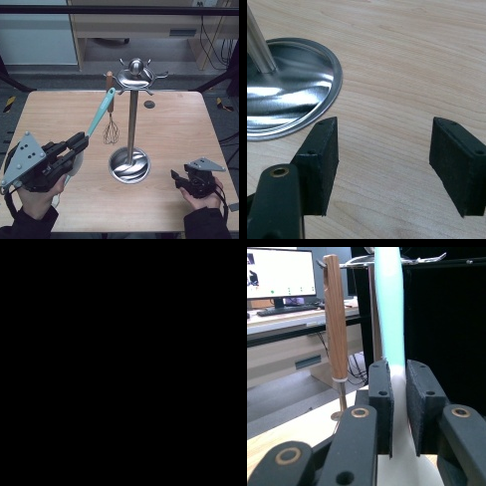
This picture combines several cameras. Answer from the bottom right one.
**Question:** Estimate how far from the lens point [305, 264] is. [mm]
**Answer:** About 1769 millimetres.

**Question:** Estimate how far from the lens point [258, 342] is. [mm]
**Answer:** About 1104 millimetres.

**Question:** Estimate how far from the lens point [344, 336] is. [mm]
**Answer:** About 224 millimetres.

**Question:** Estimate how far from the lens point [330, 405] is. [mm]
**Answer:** About 692 millimetres.

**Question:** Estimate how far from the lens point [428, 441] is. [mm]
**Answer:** About 79 millimetres.

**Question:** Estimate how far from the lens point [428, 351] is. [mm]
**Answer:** About 1265 millimetres.

